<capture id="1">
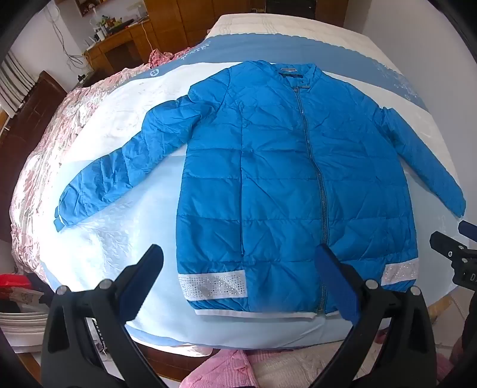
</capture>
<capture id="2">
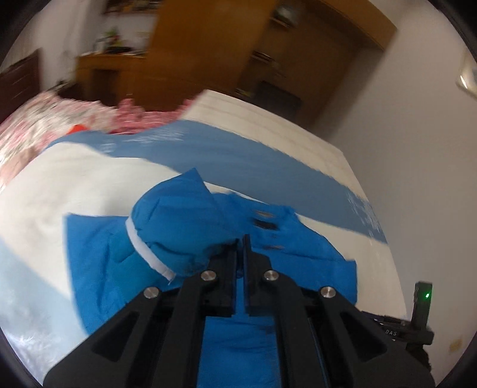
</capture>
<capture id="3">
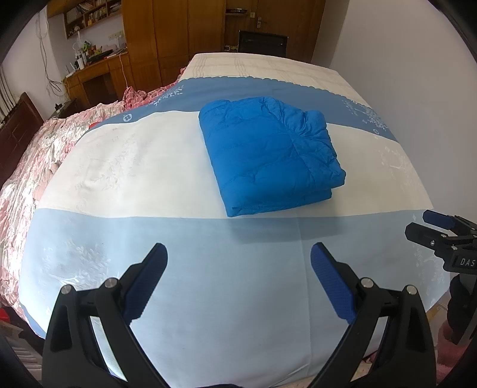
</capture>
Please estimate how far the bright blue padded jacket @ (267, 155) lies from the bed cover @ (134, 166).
Straight line: 0.309 meters.
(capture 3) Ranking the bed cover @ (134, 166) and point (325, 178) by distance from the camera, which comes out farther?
Probably the bed cover @ (134, 166).
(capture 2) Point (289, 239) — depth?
About 0.387 meters.
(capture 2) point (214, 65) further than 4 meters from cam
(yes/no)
No.
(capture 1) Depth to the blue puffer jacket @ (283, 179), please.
Roughly 0.271 meters from the viewpoint.
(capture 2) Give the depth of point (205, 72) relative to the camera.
It's roughly 1.585 meters from the lens.
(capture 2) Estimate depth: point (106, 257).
0.212 meters, roughly.
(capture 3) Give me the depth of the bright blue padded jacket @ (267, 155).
About 0.334 meters.
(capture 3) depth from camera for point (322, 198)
Roughly 0.355 meters.
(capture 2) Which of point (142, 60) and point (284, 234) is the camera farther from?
It would be point (142, 60).
